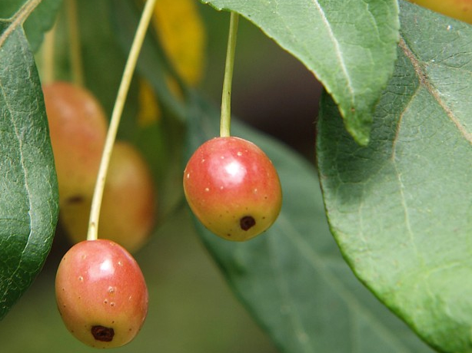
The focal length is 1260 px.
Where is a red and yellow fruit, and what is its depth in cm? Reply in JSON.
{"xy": [101, 294], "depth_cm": 11.5}
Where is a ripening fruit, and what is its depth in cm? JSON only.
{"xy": [75, 135], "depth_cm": 15.1}
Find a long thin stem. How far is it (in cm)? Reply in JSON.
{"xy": [139, 36], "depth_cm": 12.9}
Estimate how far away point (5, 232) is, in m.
0.118
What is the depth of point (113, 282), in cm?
11.6
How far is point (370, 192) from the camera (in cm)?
11.5
